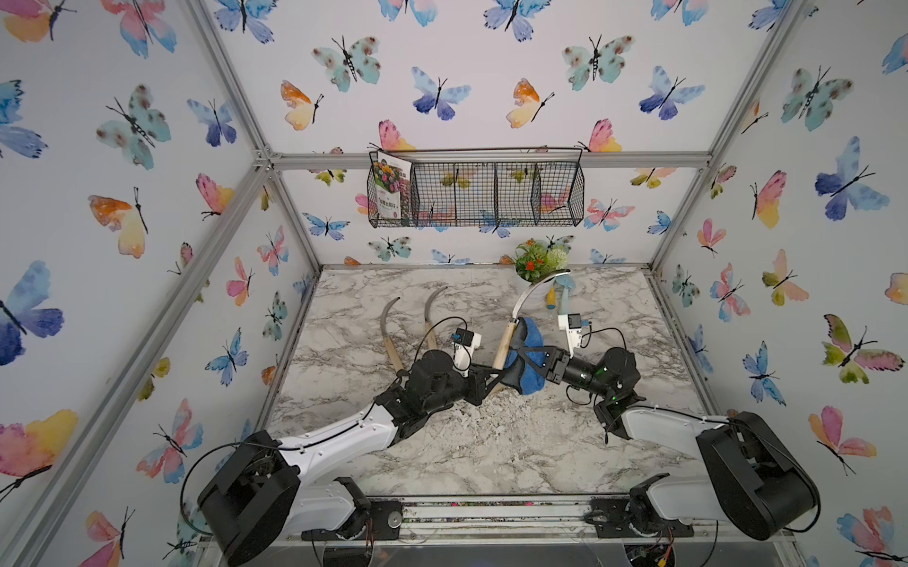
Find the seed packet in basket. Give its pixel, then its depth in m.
(391, 174), 0.892 m
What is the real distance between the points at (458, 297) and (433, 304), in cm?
8.2
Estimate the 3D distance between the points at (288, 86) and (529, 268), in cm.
75.0
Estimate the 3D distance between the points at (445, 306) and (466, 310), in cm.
6.7
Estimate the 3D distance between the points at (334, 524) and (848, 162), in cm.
109.1
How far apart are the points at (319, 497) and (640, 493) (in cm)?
56.5
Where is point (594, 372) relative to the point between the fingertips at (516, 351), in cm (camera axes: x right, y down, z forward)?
14.2, 3.2, -6.6
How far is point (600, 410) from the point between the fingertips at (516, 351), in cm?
19.8
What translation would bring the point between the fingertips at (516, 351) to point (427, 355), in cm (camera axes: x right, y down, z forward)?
-17.6, -1.1, -12.8
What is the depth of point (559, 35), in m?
0.764
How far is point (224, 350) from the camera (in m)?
0.836
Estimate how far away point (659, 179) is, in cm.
102.6
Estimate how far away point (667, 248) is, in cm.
118.3
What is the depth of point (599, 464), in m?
0.828
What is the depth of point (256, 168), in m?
0.913
